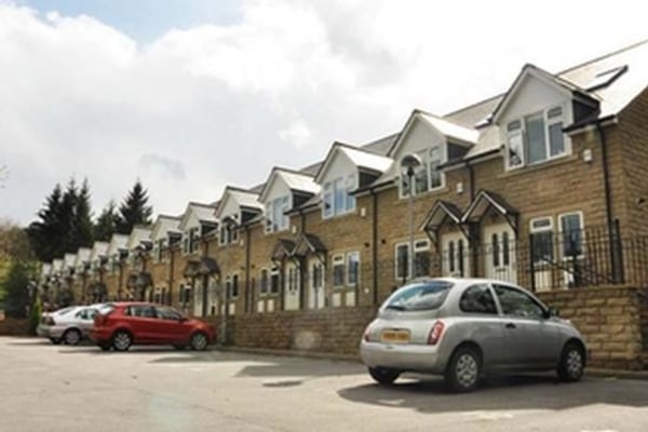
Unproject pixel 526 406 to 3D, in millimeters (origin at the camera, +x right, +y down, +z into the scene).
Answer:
(2447, 2303, 7867)

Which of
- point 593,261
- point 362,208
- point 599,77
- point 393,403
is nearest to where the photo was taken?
point 393,403

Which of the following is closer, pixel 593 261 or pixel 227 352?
pixel 593 261

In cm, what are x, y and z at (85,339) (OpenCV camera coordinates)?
(-983, 510, 2688)

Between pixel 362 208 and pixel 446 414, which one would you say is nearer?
pixel 446 414

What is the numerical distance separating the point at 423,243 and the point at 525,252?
4475 millimetres

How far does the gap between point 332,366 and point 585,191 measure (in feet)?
26.6

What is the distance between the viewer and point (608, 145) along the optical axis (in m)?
16.6

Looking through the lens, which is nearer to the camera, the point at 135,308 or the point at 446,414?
the point at 446,414

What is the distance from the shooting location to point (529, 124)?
18.9 metres

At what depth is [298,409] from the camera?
7.82m

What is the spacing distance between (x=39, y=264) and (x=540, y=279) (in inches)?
2257

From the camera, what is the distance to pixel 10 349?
71.5ft

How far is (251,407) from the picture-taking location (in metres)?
8.02

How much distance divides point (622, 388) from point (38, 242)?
2846 inches

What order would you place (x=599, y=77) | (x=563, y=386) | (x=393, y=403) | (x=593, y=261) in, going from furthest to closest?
(x=599, y=77), (x=593, y=261), (x=563, y=386), (x=393, y=403)

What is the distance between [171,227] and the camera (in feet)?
139

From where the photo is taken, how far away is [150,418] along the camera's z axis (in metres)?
7.21

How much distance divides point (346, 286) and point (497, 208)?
780cm

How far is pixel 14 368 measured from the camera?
45.1 feet

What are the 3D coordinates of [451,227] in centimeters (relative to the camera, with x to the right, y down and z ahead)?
(407, 36, 2069)

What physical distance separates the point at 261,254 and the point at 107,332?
11.6 m

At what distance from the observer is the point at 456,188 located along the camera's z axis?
68.3ft
